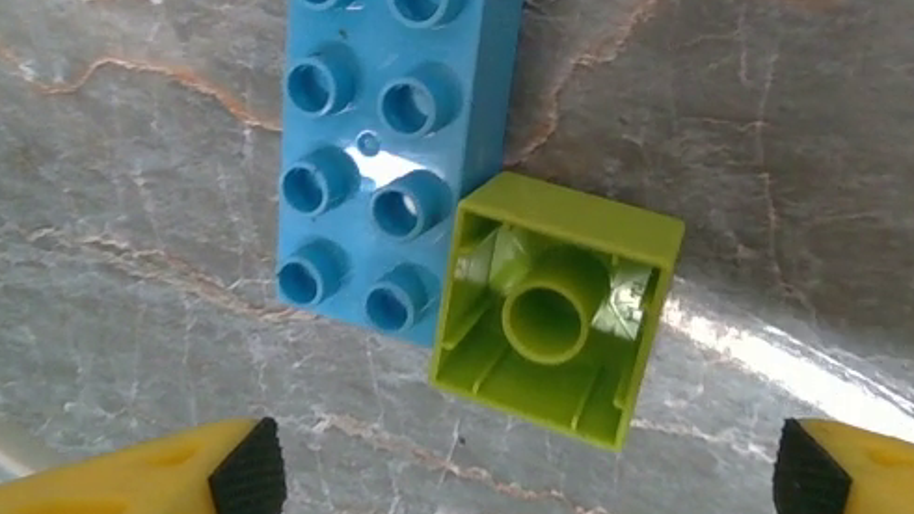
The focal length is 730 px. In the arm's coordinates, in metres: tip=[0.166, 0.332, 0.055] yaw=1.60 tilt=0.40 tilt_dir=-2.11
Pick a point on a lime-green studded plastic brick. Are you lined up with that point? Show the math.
Lime-green studded plastic brick: at (561, 272)
Going straight down, the gripper lands at: (575, 370)
Error right in the picture: about -0.002 m
Error up in the picture: about 0.017 m
Picture right, in the arm's axes = (cos(yaw), sin(yaw)) = (cos(1.60), sin(1.60)) = (-0.029, 1.000)
Picture up, in the arm's axes = (-sin(yaw), cos(yaw)) = (-1.000, -0.029)
Move = error right * picture right + error up * picture up = -0.002 * (-0.029, 1.000) + 0.017 * (-1.000, -0.029) = (-0.017, -0.002) m
Goal = tip + move = (0.166, 0.332) + (-0.017, -0.002) = (0.149, 0.330) m
Distance to move = sqrt((-0.017)^2 + (-0.002)^2) = 0.017 m
Lined up (within 0.02 m)? 0.017 < 0.02, so yes
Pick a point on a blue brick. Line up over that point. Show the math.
Blue brick: at (403, 21)
Going straight down, the gripper lands at: (575, 370)
Error right in the picture: about -0.022 m
Error up in the picture: about 0.054 m
Picture right, in the arm's axes = (cos(yaw), sin(yaw)) = (cos(1.60), sin(1.60)) = (-0.029, 1.000)
Picture up, in the arm's axes = (-sin(yaw), cos(yaw)) = (-1.000, -0.029)
Move = error right * picture right + error up * picture up = -0.022 * (-0.029, 1.000) + 0.054 * (-1.000, -0.029) = (-0.053, -0.024) m
Goal = tip + move = (0.166, 0.332) + (-0.053, -0.024) = (0.113, 0.308) m
Distance to move = sqrt((-0.053)^2 + (-0.024)^2) = 0.058 m
Lined up before the move (within 0.02 m)? 0.058 >= 0.02, so no
